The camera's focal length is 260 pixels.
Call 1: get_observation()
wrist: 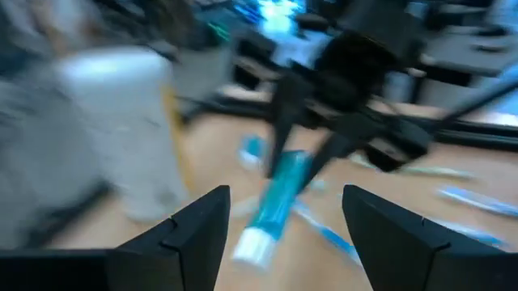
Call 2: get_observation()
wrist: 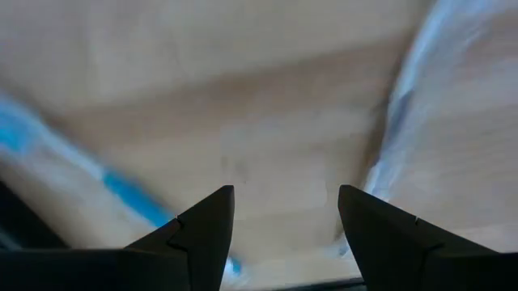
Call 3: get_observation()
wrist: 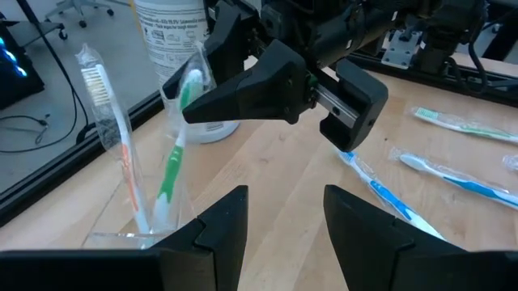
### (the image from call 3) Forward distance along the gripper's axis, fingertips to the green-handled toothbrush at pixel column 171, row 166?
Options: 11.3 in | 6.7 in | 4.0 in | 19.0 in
4.0 in

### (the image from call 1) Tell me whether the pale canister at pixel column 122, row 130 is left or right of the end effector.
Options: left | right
left

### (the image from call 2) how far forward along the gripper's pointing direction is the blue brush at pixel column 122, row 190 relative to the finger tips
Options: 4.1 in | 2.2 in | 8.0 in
2.2 in

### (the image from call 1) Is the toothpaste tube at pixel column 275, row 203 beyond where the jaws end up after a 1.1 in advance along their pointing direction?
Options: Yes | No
Yes

